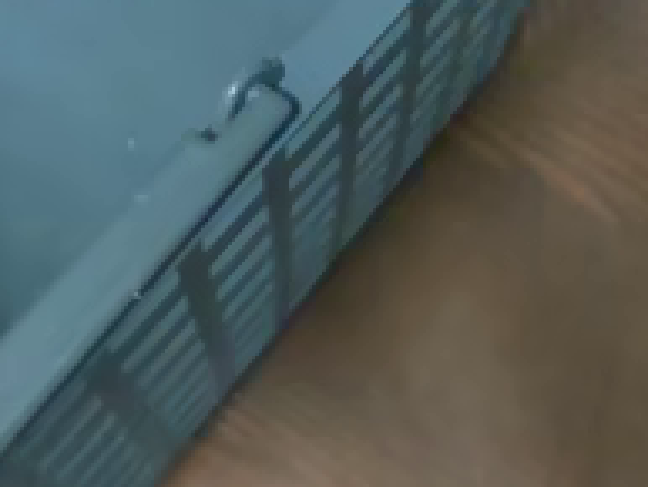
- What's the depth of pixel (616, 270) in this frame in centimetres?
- About 53.0cm
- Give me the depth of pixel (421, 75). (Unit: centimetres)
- About 39.9cm
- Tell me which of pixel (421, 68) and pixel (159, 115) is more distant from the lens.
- Pixel (159, 115)
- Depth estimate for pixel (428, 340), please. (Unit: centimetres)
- About 52.2cm
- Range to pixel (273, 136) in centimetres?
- About 25.6cm
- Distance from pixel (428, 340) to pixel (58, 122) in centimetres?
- About 19.9cm
